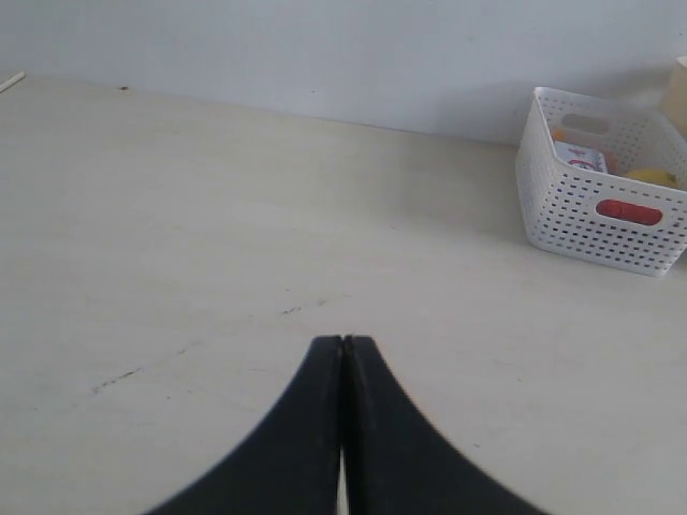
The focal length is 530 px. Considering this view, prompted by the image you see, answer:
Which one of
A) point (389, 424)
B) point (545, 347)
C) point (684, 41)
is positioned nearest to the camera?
point (389, 424)

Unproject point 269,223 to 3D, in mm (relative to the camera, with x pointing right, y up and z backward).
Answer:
(-64, 9, -470)

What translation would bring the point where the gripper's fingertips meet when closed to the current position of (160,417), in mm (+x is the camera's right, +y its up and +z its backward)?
(-103, -71, -178)

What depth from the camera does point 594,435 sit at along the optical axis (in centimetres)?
33.1

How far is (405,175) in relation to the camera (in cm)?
58.2

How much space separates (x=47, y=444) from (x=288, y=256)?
211mm

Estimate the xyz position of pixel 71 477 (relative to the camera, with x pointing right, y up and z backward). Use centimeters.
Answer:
(-13.4, -12.1, -26.4)

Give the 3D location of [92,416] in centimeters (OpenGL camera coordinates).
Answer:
(-13.7, -10.1, -29.3)

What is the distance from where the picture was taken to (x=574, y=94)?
0.618 meters

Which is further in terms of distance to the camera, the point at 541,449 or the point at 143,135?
the point at 143,135

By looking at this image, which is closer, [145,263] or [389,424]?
[389,424]

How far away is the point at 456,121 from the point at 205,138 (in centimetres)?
31.2

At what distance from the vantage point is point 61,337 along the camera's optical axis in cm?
33.4

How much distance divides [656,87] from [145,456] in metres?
0.669

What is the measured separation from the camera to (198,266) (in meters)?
0.407

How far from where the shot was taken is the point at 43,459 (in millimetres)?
270

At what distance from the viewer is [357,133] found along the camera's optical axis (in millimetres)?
658

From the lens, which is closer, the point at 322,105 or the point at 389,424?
the point at 389,424

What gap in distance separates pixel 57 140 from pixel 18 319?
0.258m

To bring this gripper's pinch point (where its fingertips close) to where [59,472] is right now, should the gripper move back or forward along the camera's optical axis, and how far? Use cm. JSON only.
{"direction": "forward", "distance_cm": 14.6}

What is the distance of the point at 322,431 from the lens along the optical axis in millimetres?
77

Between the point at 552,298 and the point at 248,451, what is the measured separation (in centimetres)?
41.2

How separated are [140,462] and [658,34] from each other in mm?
665

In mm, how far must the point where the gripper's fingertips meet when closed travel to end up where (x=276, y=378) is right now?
224

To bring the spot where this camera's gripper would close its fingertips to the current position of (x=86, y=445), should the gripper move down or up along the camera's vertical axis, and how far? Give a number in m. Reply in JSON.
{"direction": "down", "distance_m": 0.079}

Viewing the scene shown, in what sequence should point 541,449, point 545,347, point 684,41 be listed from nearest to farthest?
point 541,449, point 545,347, point 684,41

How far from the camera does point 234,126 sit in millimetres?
624
